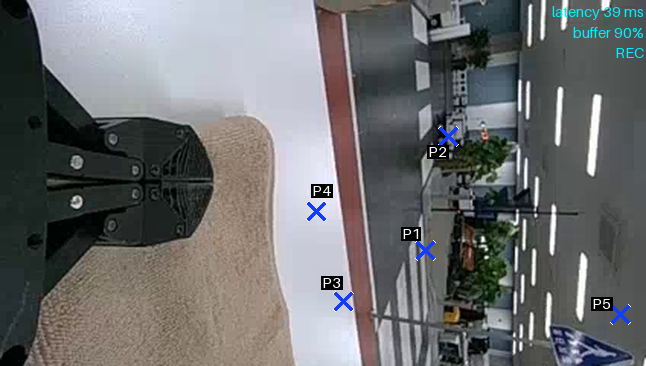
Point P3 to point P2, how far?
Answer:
~9.15 meters.
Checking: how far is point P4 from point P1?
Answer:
~6.65 meters.
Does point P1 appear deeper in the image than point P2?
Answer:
No.
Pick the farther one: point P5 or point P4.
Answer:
Point P5.
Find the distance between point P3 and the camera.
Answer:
~0.47 meters.
